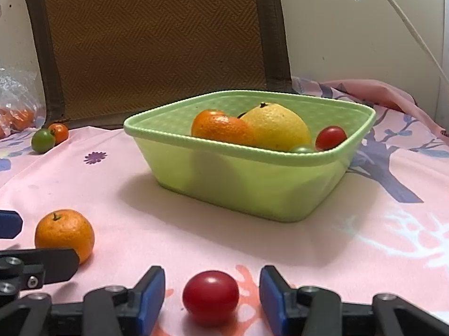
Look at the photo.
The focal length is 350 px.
> Am I right that the red tomato is wider than 10 millimeters? (yes/no)
yes
> Which of the green basket and the red tomato is the camera farther from?
green basket
